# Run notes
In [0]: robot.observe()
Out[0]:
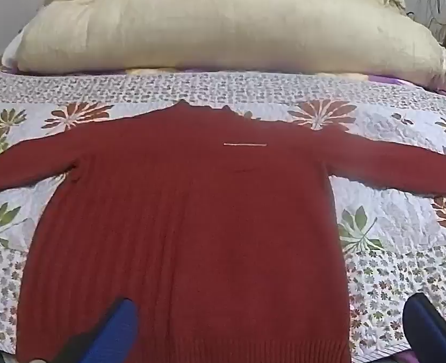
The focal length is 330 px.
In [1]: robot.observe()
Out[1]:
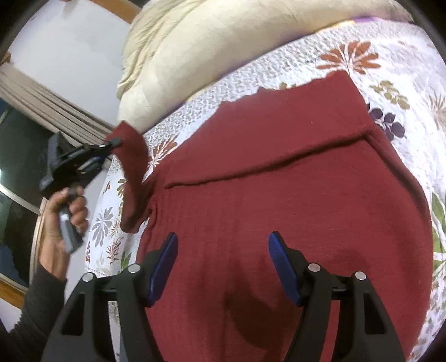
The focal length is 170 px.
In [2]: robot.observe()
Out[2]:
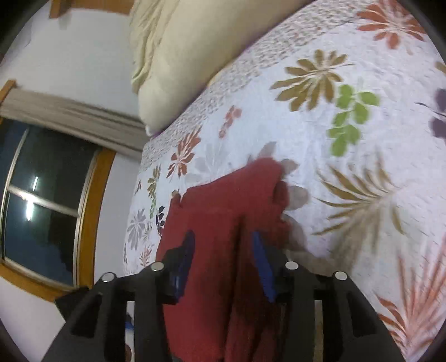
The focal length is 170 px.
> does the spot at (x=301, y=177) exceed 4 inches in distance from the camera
Yes
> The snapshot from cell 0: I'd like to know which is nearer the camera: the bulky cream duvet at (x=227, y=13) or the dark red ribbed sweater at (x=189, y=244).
dark red ribbed sweater
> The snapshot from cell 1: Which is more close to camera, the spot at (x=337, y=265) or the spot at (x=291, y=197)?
spot at (x=337, y=265)
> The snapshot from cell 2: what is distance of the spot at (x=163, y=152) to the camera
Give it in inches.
26.2
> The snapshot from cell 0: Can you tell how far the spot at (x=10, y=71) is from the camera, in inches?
35.5
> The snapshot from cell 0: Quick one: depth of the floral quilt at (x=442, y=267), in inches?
16.7
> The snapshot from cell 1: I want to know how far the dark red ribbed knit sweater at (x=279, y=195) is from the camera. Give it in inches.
8.1
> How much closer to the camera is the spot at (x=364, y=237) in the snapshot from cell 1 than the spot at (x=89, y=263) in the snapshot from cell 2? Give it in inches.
33.4
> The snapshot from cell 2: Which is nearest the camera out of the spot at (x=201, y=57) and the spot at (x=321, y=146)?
spot at (x=321, y=146)
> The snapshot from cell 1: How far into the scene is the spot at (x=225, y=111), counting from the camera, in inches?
15.1
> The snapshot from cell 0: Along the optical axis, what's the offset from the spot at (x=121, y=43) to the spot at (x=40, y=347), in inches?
-20.6
